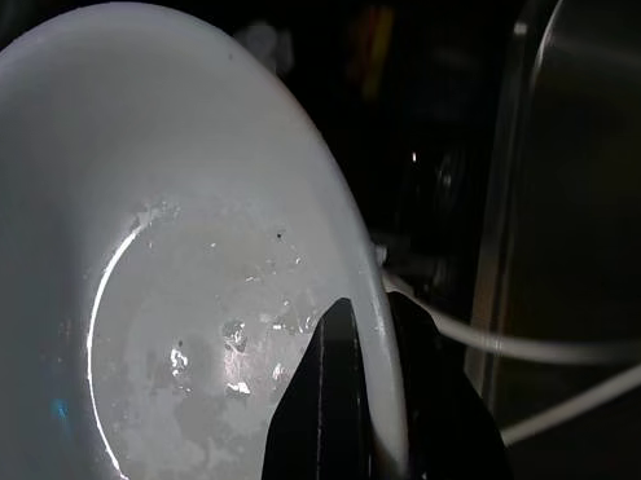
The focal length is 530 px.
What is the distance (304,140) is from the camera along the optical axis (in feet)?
0.258

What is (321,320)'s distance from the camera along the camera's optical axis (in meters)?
0.084

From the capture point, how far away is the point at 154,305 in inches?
5.54

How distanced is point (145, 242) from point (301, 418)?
0.281ft

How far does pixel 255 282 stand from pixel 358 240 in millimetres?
57

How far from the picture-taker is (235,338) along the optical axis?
12.9 centimetres

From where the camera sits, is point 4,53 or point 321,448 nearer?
point 321,448

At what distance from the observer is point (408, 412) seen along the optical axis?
0.225 feet

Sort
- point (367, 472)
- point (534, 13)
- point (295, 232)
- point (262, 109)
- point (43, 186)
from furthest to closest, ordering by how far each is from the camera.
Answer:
point (534, 13) → point (43, 186) → point (295, 232) → point (262, 109) → point (367, 472)

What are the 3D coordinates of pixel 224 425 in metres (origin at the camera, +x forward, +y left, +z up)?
(0.130, 0.024, -0.046)

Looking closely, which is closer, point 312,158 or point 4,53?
point 312,158

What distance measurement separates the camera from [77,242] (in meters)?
0.145

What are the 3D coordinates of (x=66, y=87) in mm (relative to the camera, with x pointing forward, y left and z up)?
(119, 57, 34)

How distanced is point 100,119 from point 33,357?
0.239 ft

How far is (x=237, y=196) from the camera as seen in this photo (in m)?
0.126

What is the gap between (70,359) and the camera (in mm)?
151

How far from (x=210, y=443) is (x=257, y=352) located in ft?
0.090

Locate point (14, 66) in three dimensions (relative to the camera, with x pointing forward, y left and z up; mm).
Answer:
(116, 66, 37)

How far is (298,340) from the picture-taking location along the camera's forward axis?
11.9 cm

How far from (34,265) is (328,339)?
104 millimetres

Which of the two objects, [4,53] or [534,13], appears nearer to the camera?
[4,53]

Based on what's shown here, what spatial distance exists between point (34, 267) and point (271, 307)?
71 millimetres

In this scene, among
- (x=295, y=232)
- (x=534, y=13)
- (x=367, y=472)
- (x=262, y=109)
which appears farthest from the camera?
(x=534, y=13)
